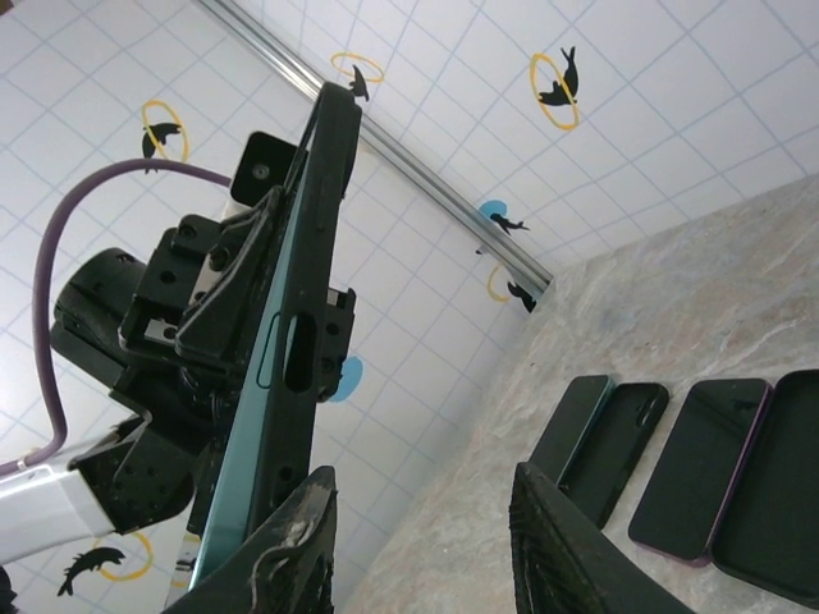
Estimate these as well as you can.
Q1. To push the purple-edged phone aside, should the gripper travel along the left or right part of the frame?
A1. Right.

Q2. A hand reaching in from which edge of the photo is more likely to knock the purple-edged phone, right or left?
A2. Right.

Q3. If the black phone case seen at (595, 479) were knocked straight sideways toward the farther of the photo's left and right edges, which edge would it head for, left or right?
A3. Left.

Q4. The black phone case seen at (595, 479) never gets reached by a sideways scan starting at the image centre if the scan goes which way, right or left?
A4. Left.

